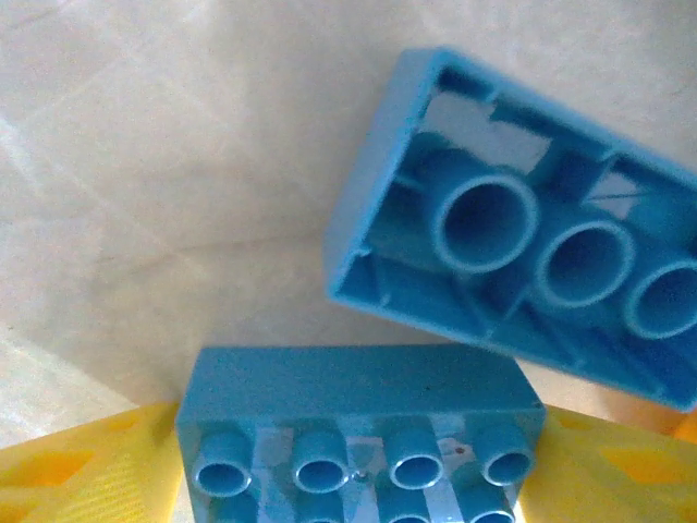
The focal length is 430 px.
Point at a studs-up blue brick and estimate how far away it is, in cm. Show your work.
Position in the image: (359, 392)
Opposite edges: (179, 433), (540, 433)
Apparent span = 540 - 179 = 361 px
Actual span ≈ 6.4 cm
Distance = focal length * actual span / apparent span = 430 * 6.4 / 361 = 7.6 cm
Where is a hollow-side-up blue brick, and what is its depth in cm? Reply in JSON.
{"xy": [512, 234], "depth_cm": 5.8}
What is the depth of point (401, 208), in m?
0.07
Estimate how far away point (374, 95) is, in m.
0.07
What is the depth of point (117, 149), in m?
0.07
